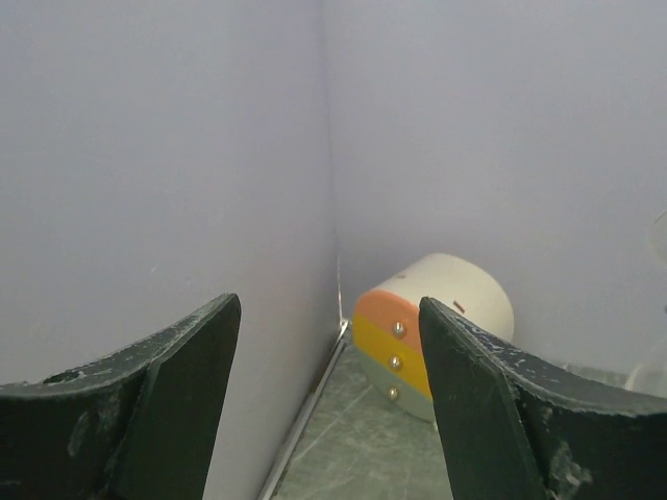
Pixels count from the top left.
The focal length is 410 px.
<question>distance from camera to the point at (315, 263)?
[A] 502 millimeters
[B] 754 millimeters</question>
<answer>B</answer>
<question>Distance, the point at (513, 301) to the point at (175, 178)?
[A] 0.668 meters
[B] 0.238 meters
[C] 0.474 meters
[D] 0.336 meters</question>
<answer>A</answer>
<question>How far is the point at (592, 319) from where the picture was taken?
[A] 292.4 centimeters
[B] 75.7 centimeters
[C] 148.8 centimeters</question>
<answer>B</answer>
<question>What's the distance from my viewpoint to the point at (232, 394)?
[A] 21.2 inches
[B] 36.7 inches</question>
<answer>A</answer>
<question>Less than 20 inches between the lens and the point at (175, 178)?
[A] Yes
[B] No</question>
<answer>A</answer>
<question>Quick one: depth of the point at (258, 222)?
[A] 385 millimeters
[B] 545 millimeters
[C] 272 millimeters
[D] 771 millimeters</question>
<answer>B</answer>
